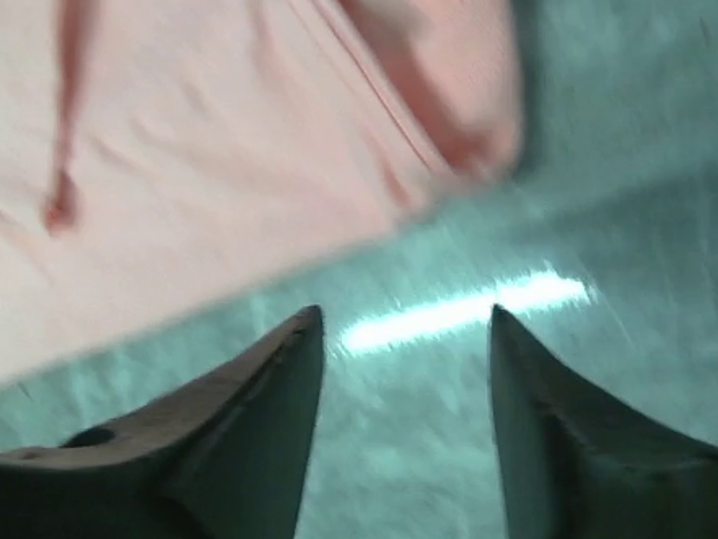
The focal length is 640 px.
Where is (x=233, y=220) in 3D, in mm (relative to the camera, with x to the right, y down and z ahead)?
(-43, -17, 227)

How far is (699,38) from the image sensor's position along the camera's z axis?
143mm

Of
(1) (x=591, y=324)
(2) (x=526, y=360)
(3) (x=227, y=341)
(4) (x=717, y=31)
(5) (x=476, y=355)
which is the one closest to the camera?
(2) (x=526, y=360)

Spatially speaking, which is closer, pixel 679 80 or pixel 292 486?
pixel 292 486

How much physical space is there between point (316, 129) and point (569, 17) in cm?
8.2

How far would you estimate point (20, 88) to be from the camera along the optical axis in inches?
9.93

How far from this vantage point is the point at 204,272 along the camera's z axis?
241 mm

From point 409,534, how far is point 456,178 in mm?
137

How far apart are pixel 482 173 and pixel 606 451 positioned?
12.2 cm

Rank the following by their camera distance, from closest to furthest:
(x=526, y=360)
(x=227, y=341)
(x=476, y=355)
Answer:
(x=526, y=360)
(x=476, y=355)
(x=227, y=341)

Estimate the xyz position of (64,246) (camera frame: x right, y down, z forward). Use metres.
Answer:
(-0.118, -0.009, 0.271)

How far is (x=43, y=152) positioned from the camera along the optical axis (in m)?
0.258

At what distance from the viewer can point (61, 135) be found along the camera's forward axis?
0.823 ft

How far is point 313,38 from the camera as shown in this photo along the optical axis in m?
0.190

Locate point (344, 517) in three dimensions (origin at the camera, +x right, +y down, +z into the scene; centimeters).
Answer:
(-0.5, 9.5, 25.1)

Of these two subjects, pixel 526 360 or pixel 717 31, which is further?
pixel 717 31

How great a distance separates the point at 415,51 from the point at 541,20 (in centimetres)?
3.6

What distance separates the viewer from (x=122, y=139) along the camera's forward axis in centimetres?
23.7

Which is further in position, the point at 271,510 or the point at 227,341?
the point at 227,341

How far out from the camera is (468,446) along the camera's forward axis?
21.4 cm

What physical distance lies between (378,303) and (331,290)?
0.058 ft

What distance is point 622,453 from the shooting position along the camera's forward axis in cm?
6.6
